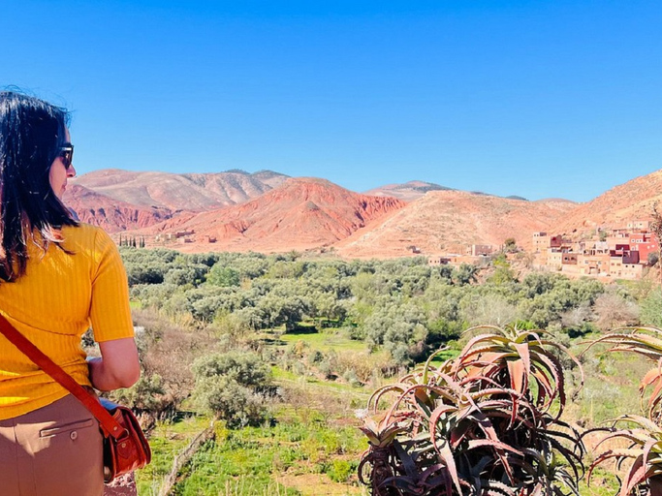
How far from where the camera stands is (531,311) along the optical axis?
18922mm

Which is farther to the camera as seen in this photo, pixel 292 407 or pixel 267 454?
pixel 292 407

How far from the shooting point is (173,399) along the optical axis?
1074cm

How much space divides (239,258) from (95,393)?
44784 millimetres

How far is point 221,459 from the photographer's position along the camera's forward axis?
7.99m

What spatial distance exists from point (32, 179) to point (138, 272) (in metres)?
31.1

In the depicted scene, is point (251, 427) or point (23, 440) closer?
point (23, 440)

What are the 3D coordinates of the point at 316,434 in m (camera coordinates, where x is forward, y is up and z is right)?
(9.24, -3.42, -0.26)

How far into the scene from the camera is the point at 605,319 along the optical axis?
1830 centimetres

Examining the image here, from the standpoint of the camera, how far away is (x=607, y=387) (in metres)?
11.1

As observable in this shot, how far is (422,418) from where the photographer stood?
149 centimetres

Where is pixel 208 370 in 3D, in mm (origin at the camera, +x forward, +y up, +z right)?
(11030, -2673, -2657)

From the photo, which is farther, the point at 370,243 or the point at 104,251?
the point at 370,243

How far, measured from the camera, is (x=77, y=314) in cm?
145

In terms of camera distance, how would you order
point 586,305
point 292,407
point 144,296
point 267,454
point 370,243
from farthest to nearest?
point 370,243 → point 144,296 → point 586,305 → point 292,407 → point 267,454

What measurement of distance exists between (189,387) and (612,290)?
18.5m

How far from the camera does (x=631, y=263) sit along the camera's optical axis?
27.3 metres

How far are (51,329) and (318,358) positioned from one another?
13903mm

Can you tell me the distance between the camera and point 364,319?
19.7 meters

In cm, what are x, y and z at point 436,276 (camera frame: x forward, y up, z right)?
(3035, -173, 639)

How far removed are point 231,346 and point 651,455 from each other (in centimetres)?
1492

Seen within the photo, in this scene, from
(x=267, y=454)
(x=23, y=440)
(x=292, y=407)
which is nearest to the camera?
(x=23, y=440)

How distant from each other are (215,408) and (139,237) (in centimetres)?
7434
